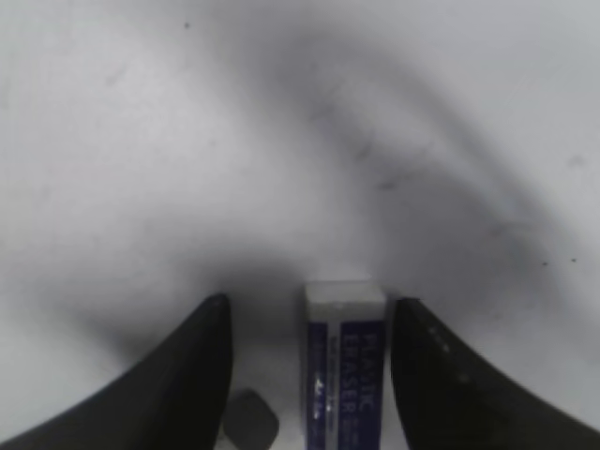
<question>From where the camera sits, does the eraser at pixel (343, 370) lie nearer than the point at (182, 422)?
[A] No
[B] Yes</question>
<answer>[A] No</answer>
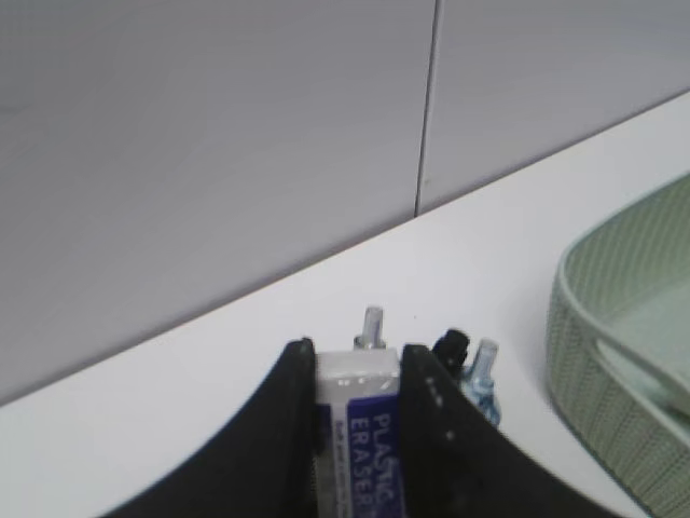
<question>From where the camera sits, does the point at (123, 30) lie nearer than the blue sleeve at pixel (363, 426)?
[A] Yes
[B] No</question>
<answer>[B] No</answer>
